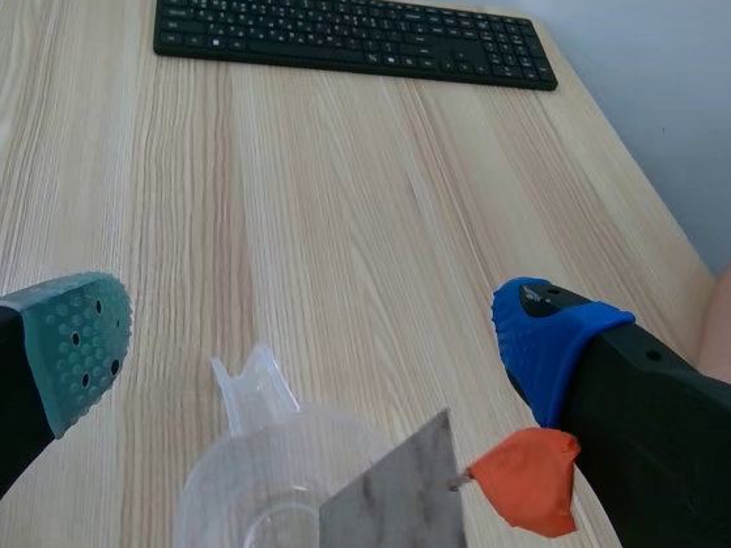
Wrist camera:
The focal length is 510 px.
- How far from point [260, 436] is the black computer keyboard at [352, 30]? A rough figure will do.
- 44 centimeters
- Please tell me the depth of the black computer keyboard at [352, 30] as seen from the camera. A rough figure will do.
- 53 centimeters
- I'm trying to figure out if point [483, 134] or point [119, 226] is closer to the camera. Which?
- point [119, 226]
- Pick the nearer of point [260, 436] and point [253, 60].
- point [260, 436]
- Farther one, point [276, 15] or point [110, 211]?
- point [276, 15]
